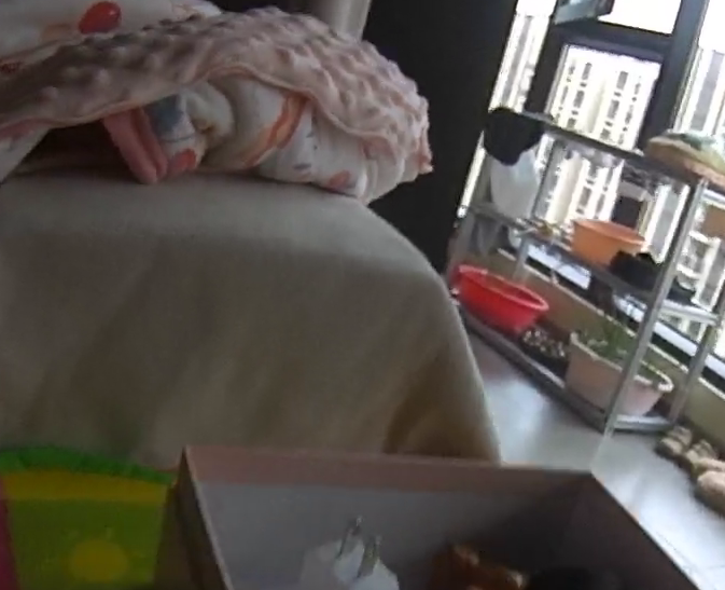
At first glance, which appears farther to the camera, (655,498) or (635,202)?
(635,202)

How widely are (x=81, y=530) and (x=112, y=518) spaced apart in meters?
0.018

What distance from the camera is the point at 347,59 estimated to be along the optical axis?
47.0 centimetres

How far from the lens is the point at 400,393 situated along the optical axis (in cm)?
45.5

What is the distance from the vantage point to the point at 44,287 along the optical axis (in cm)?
35.1

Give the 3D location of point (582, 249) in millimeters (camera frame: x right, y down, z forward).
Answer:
(658, -152, 2381)

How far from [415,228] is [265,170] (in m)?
0.609

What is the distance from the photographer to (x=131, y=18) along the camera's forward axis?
0.477m

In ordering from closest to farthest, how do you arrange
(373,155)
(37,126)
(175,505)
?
(175,505)
(37,126)
(373,155)

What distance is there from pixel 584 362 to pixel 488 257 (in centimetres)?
83.1

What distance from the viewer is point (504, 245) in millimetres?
2984

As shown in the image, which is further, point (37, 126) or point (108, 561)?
point (37, 126)

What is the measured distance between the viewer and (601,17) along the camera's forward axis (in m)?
2.800

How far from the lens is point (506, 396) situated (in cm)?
222.6

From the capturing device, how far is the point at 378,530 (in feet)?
1.070

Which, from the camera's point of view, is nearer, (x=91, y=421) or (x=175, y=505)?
(x=175, y=505)

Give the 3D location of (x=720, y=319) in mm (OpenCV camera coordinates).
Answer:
(1016, 35, 2150)

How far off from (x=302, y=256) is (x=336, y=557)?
0.171m

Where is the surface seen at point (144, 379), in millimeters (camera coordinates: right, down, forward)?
(-107, 40, 389)

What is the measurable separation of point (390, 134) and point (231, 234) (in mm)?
157

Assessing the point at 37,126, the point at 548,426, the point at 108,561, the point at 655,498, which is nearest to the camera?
the point at 108,561

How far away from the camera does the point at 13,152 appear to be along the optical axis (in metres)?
0.367

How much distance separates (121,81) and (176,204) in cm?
6.9
